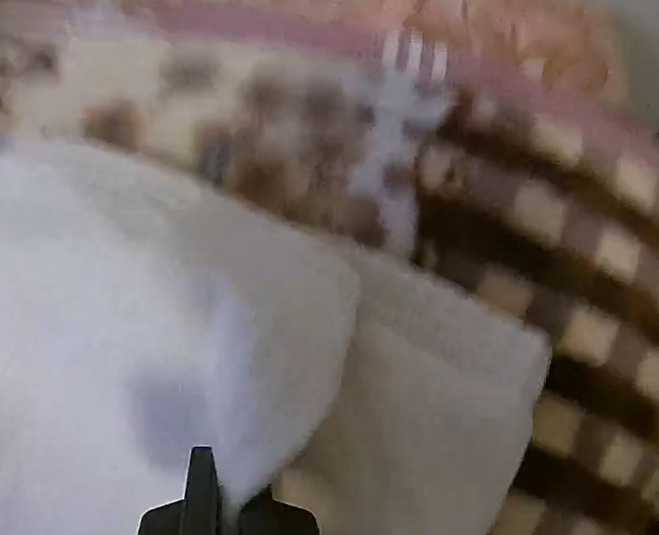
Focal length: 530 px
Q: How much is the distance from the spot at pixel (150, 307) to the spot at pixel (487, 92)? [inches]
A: 4.9 inches.
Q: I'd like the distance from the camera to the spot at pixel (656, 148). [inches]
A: 6.3 inches.
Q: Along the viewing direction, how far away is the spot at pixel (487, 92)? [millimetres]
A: 163 millimetres.
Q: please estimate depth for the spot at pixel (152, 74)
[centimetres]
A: 17.7 centimetres.
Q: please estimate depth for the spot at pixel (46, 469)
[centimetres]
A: 13.0 centimetres.
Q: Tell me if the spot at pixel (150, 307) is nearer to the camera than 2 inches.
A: No.
